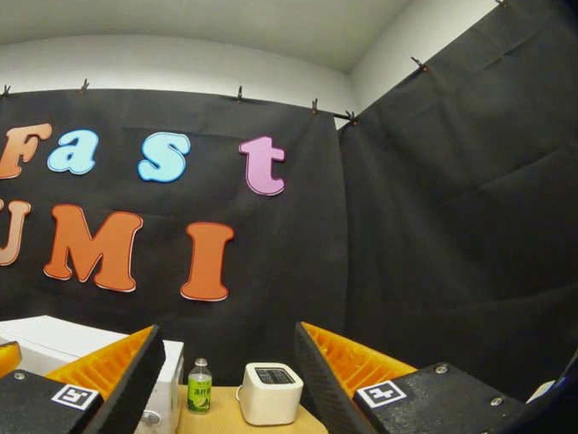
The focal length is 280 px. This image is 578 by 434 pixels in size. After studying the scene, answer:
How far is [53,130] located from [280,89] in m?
1.57

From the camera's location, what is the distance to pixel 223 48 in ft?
5.78

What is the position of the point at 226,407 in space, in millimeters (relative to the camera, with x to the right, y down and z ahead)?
(-133, 621, 576)

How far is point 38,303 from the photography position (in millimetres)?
579

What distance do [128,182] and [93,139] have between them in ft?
0.87

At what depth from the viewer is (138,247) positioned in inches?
30.74

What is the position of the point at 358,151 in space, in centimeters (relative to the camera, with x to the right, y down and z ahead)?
(32.7, -32.7, 117.7)

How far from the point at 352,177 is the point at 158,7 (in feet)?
6.73

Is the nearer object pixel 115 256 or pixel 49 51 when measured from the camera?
pixel 115 256

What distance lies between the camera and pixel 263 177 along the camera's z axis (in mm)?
1003

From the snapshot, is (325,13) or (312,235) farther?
(325,13)

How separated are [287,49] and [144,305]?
2.35 meters

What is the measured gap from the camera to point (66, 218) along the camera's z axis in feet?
2.28

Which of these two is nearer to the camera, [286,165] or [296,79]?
[286,165]

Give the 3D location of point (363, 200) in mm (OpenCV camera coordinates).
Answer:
(306, -73, 1070)

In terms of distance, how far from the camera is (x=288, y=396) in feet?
1.59

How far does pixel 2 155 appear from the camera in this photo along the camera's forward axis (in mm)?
576

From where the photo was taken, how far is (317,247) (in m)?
1.00

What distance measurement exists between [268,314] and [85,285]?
24.98 inches

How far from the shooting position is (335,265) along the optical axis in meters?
1.00

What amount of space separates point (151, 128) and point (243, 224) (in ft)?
1.84
